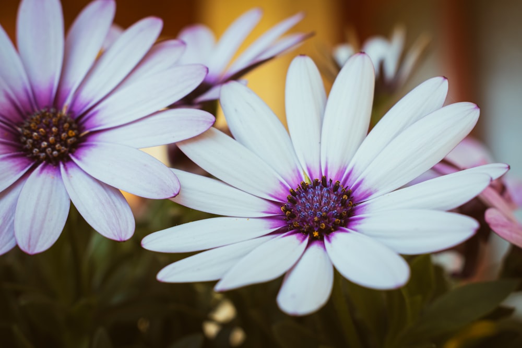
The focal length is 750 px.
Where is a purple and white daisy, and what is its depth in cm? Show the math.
Location: (322, 187)
Edge pixels: (142, 241), (494, 166)
Size in the image = √((494 − 142)² + (241 − 166)²) = 360 px
Actual size ≈ 6.0 cm
Distance = focal length × actual size ÷ size in the image = 750 × 6.0 ÷ 360 = 12.5 cm
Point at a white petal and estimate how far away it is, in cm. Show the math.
Location: (209, 233)
Edge pixels: (141, 243), (283, 223)
Size in the image = √((283 − 141)² + (243 − 223)²) = 143 px
Actual size ≈ 2.3 cm
Distance = focal length × actual size ÷ size in the image = 750 × 2.3 ÷ 143 = 12.1 cm
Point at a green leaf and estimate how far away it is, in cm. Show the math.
Location: (460, 308)
Edge pixels: (404, 336), (518, 280)
Size in the image = √((518 − 404)² + (336 − 280)²) = 127 px
Actual size ≈ 2.4 cm
Distance = focal length × actual size ÷ size in the image = 750 × 2.4 ÷ 127 = 14.2 cm
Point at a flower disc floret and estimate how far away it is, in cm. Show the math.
Location: (318, 207)
Edge pixels: (284, 217), (351, 198)
Size in the image = √((351 − 284)² + (217 − 198)²) = 70 px
Actual size ≈ 1.2 cm
Distance = focal length × actual size ÷ size in the image = 750 × 1.2 ÷ 70 = 12.9 cm
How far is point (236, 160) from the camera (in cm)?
13.0
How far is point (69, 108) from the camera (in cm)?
14.5
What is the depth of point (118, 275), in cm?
17.5
